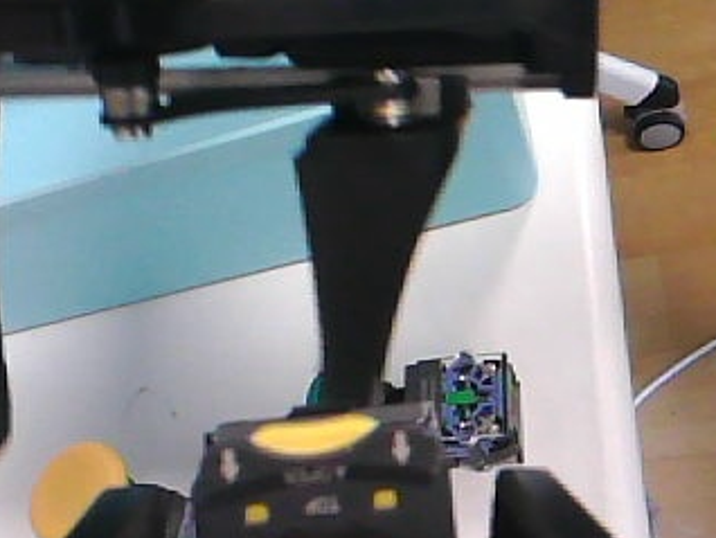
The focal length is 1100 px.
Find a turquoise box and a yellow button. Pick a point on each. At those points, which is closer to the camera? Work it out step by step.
Turquoise box: pixel (109, 221), depth ≈ 44.9 cm
Yellow button: pixel (88, 469), depth ≈ 37.9 cm
Depths: 37.9 < 44.9
Closer: yellow button
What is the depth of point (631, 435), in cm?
39.0
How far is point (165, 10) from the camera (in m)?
0.15
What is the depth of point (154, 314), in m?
0.51
